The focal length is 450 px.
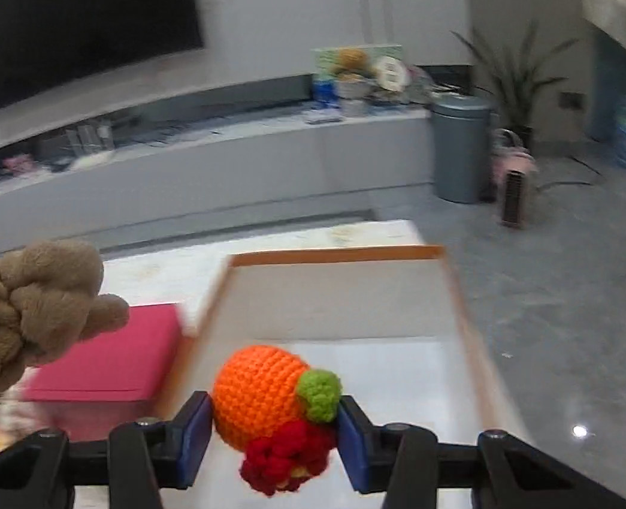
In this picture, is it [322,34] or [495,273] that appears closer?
[495,273]

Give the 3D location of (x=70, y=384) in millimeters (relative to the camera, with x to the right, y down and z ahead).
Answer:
(-181, 94, 291)

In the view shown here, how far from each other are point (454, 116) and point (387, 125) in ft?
0.976

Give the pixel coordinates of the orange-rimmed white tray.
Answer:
(455, 308)

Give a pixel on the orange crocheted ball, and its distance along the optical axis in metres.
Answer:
[255,395], 0.117 metres

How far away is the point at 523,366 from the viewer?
94.2 centimetres

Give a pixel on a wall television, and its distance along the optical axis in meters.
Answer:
[75, 4], 1.485 meters

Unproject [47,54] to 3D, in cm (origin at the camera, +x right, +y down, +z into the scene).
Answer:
(-112.7, -90.8, 157.3)

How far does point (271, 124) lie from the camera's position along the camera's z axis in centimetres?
181.8

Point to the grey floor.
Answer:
(610, 301)

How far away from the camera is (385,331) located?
1.498 ft

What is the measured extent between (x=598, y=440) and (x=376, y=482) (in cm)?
91.7

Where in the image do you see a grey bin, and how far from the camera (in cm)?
(460,151), 157.6 cm

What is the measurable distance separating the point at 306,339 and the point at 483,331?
29.10 inches

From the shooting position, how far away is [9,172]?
192.1 centimetres

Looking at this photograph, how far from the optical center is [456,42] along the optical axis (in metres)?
1.789

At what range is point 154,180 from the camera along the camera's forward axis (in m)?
1.781

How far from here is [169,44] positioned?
5.381 ft

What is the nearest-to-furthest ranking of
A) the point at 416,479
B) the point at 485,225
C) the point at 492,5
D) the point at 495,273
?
the point at 416,479 → the point at 495,273 → the point at 485,225 → the point at 492,5

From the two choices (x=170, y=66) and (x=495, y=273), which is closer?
(x=495, y=273)

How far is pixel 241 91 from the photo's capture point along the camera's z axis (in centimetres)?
189.3

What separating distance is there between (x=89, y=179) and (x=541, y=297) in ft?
5.775

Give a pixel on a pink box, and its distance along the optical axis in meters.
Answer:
(114,356), 0.314 meters
